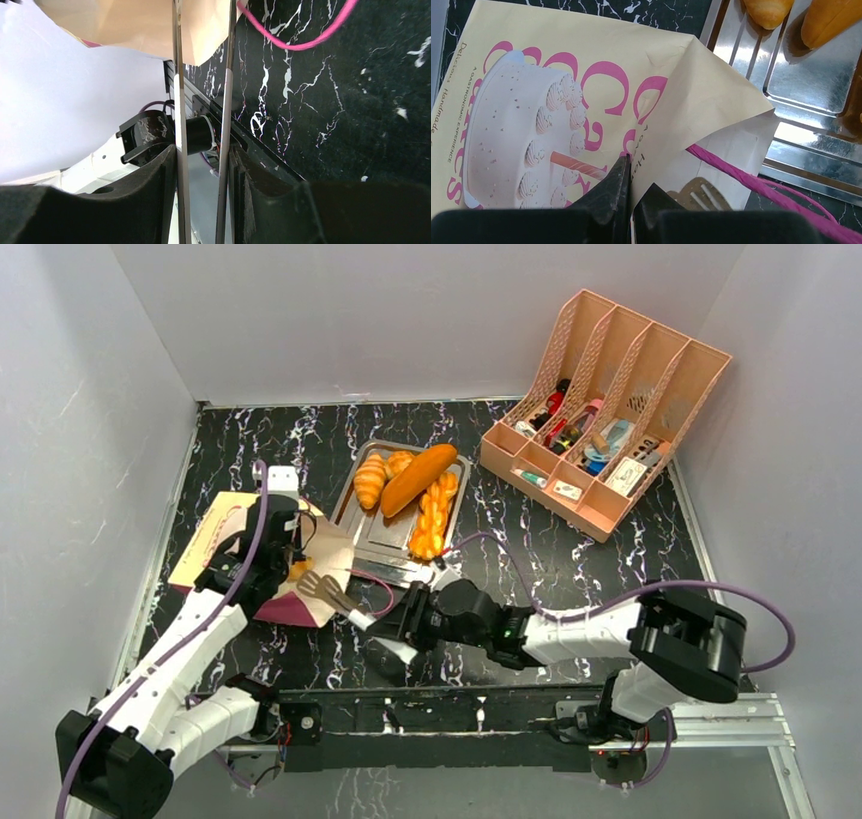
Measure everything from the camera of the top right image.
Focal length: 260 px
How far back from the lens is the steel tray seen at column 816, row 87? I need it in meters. 0.294 meters
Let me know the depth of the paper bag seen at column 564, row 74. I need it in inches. 6.3 inches
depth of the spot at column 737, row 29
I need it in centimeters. 31.1 centimeters
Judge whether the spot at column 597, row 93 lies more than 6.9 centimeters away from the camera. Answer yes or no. Yes
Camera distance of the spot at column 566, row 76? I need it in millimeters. 160 millimeters
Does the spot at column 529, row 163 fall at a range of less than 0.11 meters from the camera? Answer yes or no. No
